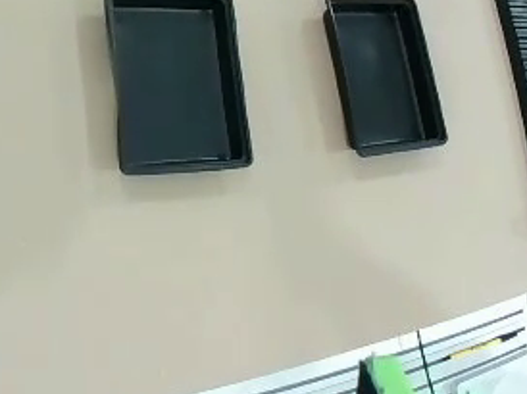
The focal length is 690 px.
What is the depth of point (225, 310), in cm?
69.1
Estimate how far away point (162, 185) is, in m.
0.69
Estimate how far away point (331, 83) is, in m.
0.78
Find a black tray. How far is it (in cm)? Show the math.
Pixel: (181, 120)
Edges: (115, 82), (240, 71)
Size in the image = √((240 − 115)² + (82 − 71)²) = 125 px
Actual size ≈ 12.9 cm
Distance from the camera = focal length × actual size ÷ size in the image = 690 × 12.9 ÷ 125 = 71.2 cm
